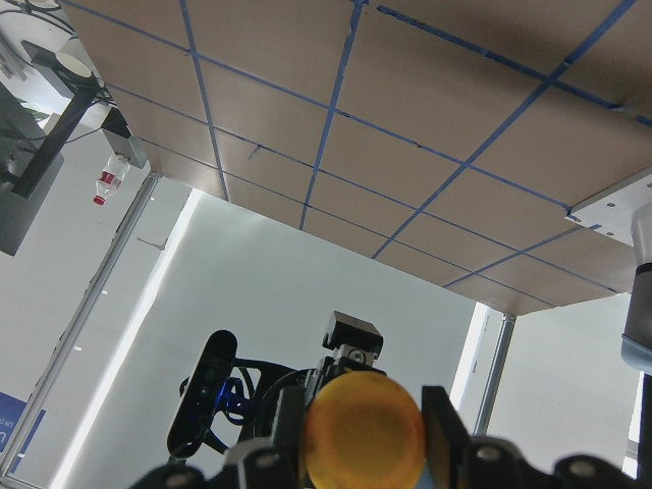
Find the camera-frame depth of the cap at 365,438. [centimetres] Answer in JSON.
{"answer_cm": 14.3}
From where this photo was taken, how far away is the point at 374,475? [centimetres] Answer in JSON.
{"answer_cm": 13.9}
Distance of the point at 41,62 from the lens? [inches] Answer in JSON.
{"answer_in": 44.1}
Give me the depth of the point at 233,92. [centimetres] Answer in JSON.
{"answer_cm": 82.9}
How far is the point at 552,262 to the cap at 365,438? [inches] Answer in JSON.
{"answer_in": 39.3}
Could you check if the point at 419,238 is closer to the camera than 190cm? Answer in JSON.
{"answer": true}
